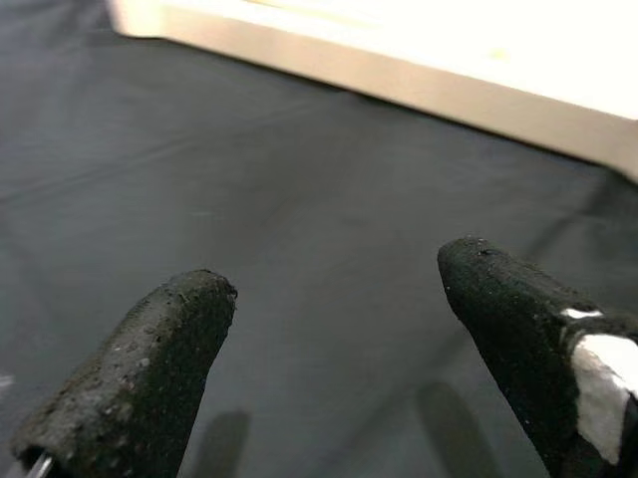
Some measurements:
Q: Compute the depth of pixel (270, 405) in camera coordinates.
A: Pixel (270, 405) lies at roughly 15.0 cm from the camera.
Q: Taking depth into account, what's the distance between pixel (373, 337) and pixel (79, 290)?
A: Measured point to point, pixel (373, 337) and pixel (79, 290) are 13.2 cm apart.
Q: Is pixel (127, 19) less than 80 cm out from the lens? (yes/no)
A: yes
Q: does pixel (557, 265) sit further than 30 cm away from the lens
(yes/no)
A: no
Q: What is the distance between the camera and pixel (373, 337)?
A: From the viewpoint of this photo, pixel (373, 337) is 17.3 cm away.
Q: Now determine: pixel (79, 290) or pixel (190, 202), which is farther from the camera?
A: Measured from the camera, the farther of pixel (79, 290) and pixel (190, 202) is pixel (190, 202).
